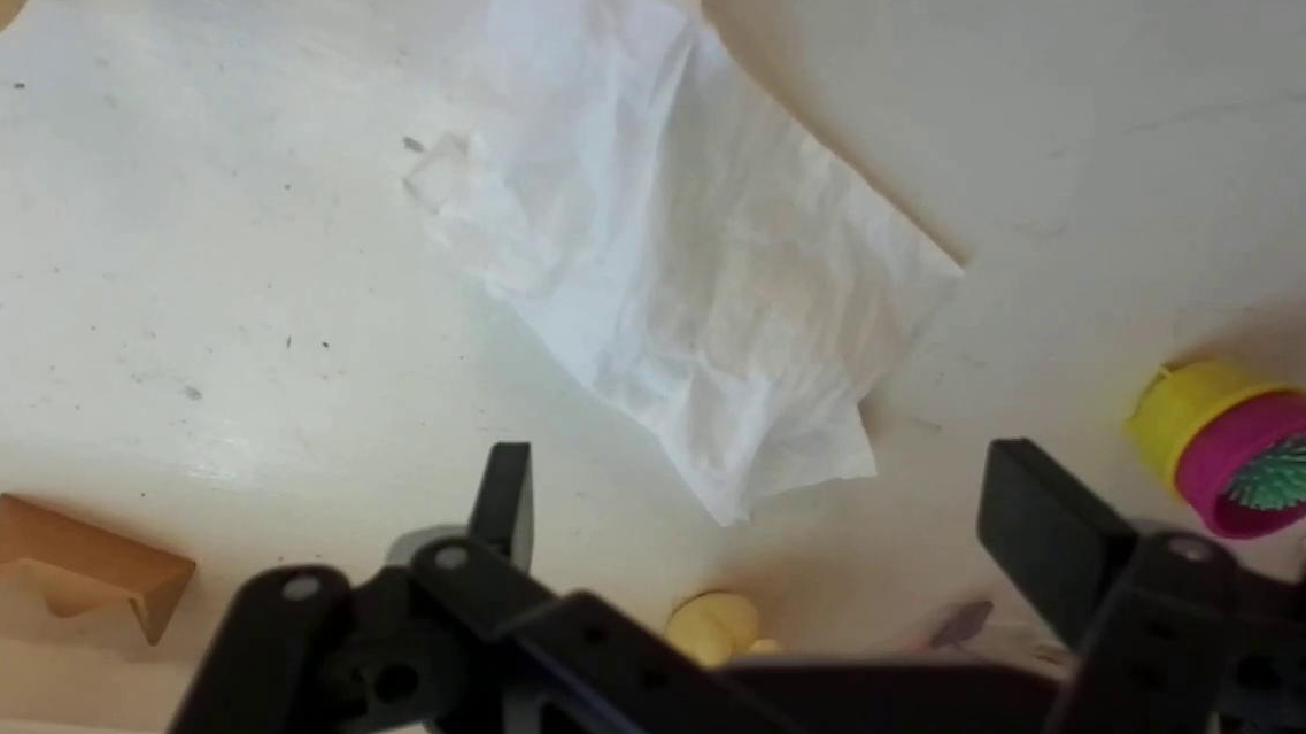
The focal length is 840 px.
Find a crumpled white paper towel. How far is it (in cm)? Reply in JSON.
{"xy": [667, 239], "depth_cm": 23.1}
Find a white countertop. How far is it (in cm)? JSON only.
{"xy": [244, 319], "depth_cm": 25.1}
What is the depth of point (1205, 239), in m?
0.303
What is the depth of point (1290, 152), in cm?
28.8
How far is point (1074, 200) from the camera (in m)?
0.284
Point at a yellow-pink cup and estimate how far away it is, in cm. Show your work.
Pixel: (1241, 445)
Endpoints: (1192, 508), (1282, 384)
Span in the image = sqrt((1282 - 1192)^2 + (508 - 384)^2) = 153 px
True span ≈ 5.5 cm
Distance from the camera = focal length * true span / span in the image = 840 * 5.5 / 153 = 30.2 cm
